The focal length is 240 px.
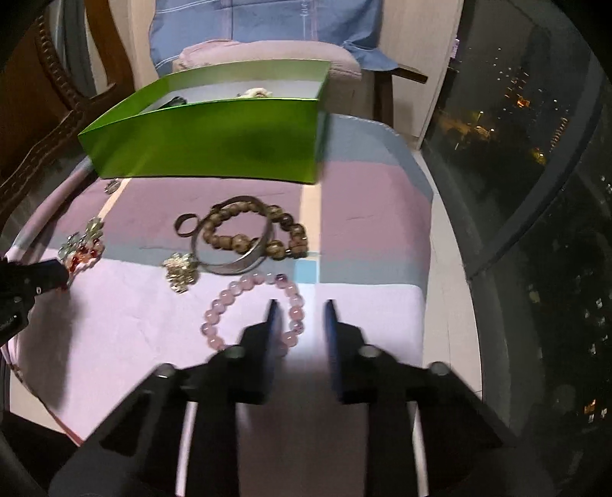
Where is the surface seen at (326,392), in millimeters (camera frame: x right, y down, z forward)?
(12, 73, 104)

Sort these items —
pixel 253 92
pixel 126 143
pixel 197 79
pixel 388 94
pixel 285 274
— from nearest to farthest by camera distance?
1. pixel 285 274
2. pixel 126 143
3. pixel 253 92
4. pixel 197 79
5. pixel 388 94

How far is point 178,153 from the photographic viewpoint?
176 millimetres

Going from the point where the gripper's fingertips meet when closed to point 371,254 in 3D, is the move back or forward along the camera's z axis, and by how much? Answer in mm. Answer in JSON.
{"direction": "forward", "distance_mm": 22}

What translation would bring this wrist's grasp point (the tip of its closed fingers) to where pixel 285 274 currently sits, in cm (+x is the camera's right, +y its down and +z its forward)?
(-1.1, -2.1, 1.4)

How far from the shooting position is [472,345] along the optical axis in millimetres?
519

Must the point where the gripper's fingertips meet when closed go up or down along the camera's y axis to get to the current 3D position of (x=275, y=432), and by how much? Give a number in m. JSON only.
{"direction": "down", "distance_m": 0.055}

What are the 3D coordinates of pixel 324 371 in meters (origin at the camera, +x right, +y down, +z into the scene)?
(0.011, 0.064, 0.110)

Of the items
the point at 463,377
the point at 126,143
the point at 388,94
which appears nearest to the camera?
the point at 126,143

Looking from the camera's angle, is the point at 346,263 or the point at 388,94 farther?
the point at 388,94

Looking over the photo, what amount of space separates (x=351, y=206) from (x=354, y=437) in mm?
155

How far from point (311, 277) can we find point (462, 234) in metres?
0.821

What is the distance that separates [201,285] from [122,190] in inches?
6.53

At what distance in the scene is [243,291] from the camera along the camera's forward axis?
0.136m

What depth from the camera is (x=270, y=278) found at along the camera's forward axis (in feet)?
0.464

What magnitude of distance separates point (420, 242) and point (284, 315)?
0.379ft

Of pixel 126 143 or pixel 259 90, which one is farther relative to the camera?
pixel 259 90

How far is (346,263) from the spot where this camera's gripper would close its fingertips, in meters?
0.043

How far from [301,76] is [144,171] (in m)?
0.246

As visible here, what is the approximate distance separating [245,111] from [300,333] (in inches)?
5.86

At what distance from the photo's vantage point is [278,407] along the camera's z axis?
98 mm

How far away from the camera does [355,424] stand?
93 mm

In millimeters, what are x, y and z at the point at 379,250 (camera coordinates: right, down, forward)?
(51, 1, 152)

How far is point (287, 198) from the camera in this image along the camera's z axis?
7.15 inches

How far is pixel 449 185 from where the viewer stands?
2.738ft

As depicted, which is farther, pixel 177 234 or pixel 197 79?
pixel 197 79

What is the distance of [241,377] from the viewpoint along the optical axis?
0.067m
